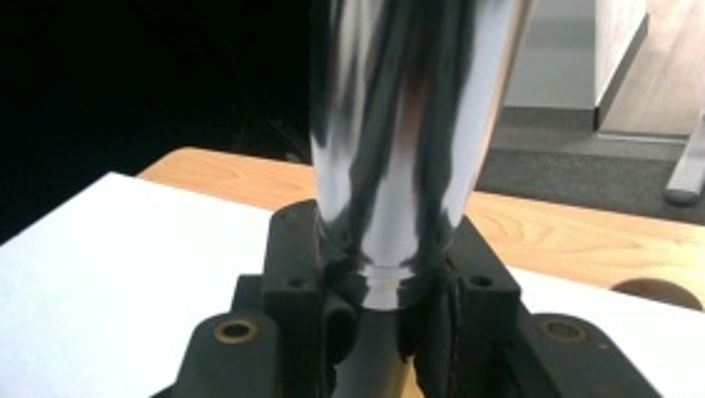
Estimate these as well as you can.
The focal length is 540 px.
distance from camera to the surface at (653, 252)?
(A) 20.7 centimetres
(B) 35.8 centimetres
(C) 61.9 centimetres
(B) 35.8 centimetres
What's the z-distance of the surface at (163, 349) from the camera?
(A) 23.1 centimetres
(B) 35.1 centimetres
(B) 35.1 centimetres
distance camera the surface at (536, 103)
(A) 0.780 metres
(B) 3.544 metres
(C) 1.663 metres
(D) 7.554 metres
(C) 1.663 metres
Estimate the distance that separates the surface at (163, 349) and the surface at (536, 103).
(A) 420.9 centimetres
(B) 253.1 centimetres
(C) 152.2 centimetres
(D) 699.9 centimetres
(C) 152.2 centimetres
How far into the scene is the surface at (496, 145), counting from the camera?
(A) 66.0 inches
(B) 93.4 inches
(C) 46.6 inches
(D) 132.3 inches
(A) 66.0 inches
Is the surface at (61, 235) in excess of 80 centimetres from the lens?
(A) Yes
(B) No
(B) No
